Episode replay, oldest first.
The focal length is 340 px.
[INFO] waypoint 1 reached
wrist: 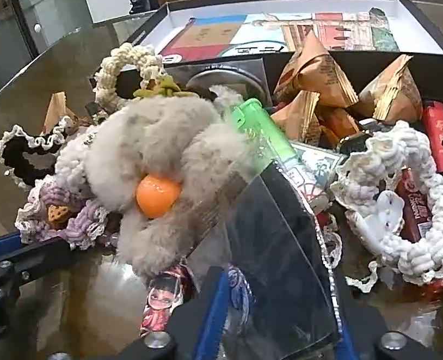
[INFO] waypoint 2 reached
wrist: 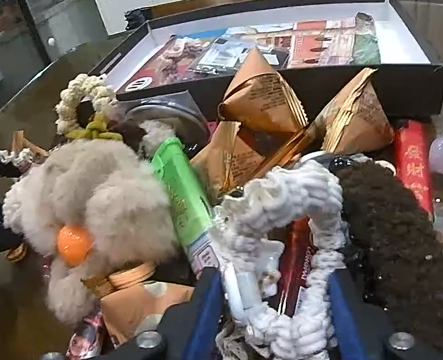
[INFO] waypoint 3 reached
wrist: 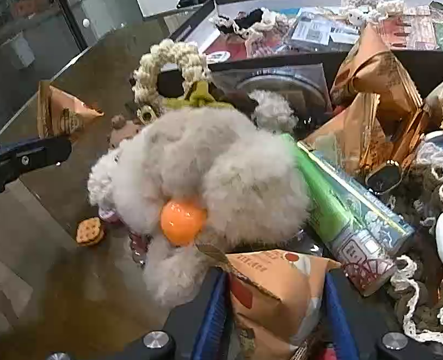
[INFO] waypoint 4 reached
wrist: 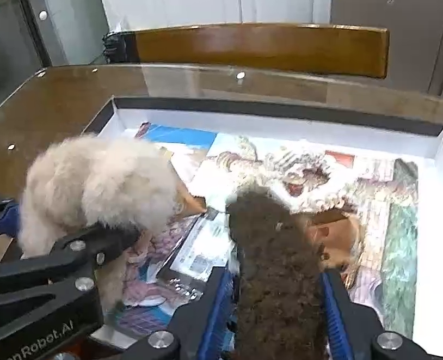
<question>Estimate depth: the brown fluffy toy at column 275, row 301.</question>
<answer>0.092m.</answer>
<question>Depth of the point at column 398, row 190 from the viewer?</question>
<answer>0.227m.</answer>
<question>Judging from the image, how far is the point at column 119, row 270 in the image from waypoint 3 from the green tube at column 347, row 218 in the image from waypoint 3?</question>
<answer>0.130m.</answer>
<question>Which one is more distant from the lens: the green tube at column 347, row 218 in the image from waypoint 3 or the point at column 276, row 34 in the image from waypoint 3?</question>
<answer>The point at column 276, row 34 in the image from waypoint 3.</answer>
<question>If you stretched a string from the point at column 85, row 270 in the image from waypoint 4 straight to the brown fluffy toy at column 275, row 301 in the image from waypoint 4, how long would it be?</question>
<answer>0.077m.</answer>
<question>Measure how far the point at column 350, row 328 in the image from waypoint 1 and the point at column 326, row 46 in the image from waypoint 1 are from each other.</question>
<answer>0.286m.</answer>
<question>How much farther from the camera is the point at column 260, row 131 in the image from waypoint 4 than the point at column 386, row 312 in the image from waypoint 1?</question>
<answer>0.158m.</answer>
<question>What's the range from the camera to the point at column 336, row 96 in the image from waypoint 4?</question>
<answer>0.333m.</answer>
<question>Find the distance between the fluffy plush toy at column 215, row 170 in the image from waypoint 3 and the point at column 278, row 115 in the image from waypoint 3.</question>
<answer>0.058m.</answer>
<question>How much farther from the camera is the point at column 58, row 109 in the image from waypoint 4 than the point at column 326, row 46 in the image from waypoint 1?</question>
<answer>0.117m.</answer>
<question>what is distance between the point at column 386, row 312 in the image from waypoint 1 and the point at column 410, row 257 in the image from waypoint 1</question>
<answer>0.030m.</answer>
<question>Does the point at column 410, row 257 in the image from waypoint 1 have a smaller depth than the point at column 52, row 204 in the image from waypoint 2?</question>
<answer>Yes.</answer>
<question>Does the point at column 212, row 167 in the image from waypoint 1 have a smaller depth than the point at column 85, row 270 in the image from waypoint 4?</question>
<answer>No.</answer>
